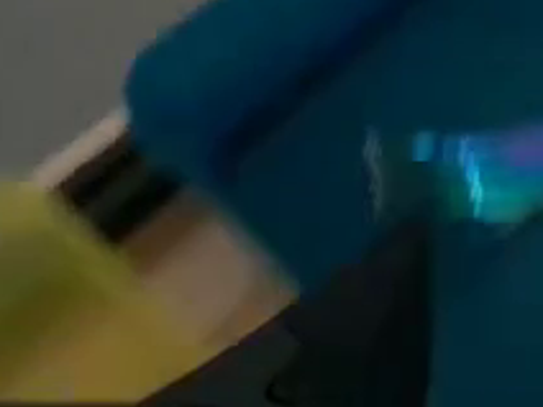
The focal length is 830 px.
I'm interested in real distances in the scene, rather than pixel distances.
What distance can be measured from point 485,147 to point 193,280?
100 millimetres

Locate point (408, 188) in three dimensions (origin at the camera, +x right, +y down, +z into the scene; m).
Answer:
(0.043, -0.005, 0.259)

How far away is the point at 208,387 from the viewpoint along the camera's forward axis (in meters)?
0.066

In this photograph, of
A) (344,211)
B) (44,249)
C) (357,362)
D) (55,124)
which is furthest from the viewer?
(55,124)

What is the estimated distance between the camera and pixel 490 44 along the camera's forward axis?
27.9 cm

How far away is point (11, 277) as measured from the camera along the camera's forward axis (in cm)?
24.6

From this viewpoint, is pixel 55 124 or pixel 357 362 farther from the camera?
pixel 55 124

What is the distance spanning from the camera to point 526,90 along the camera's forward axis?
10.62 inches

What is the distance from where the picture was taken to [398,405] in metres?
0.082

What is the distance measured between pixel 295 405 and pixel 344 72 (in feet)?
0.753

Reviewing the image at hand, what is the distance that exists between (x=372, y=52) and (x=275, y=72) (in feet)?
0.131

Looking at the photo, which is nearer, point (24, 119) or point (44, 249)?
point (44, 249)

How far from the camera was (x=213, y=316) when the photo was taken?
26.9 cm

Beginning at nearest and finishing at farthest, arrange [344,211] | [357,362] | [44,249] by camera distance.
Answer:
[357,362] → [44,249] → [344,211]

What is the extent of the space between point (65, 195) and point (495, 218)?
0.132 metres

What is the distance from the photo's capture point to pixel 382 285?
8.2cm

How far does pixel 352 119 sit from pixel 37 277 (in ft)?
0.337

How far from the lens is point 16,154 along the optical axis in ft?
4.340

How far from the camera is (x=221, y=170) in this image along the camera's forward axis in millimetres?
270

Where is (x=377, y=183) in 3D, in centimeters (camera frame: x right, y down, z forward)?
(3.4, -0.6, 26.4)

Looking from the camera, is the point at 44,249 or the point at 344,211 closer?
the point at 44,249

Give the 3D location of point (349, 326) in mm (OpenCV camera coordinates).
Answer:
(7, 11, 74)

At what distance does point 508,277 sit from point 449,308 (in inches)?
0.80
